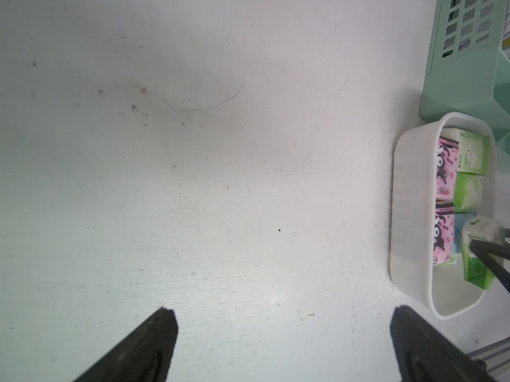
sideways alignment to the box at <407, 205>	16 cm right.
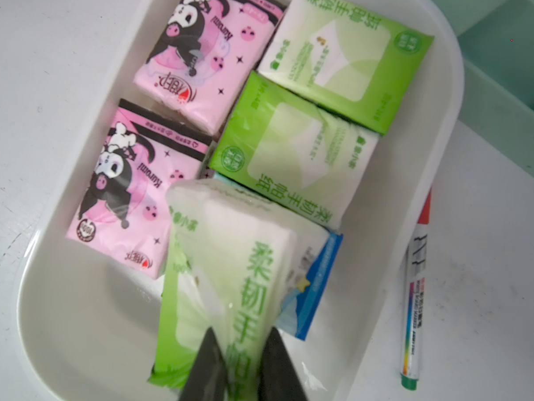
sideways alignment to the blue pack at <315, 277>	4 cm right.
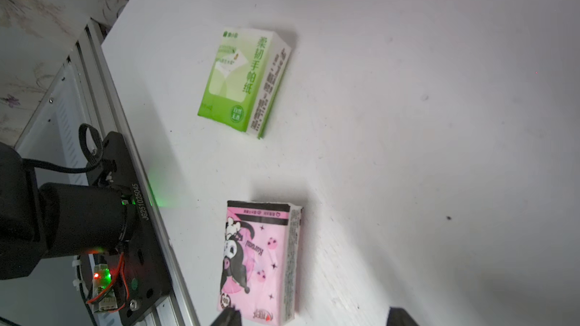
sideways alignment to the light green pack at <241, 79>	5 cm left.
